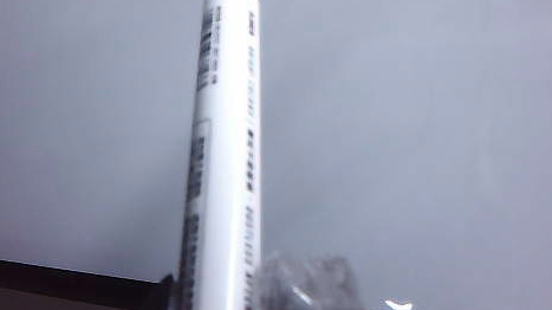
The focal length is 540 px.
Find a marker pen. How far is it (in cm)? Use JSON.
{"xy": [220, 257], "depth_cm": 9.2}
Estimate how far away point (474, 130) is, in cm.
39.6
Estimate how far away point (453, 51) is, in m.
0.373
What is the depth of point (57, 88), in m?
0.522
